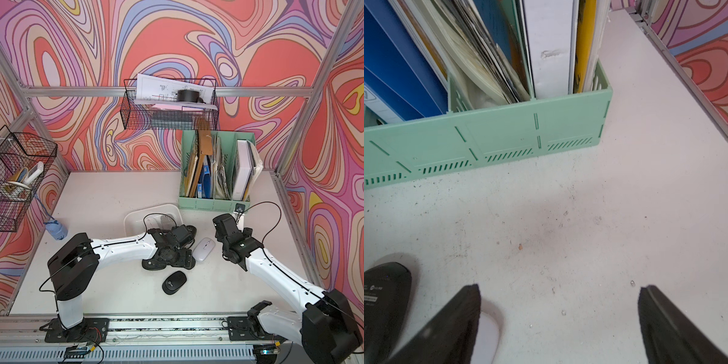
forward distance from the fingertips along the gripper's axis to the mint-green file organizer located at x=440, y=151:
15.8 cm
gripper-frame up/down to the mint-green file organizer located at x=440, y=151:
up: 1.3 cm
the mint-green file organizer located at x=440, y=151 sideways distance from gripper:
left: 14.2 cm
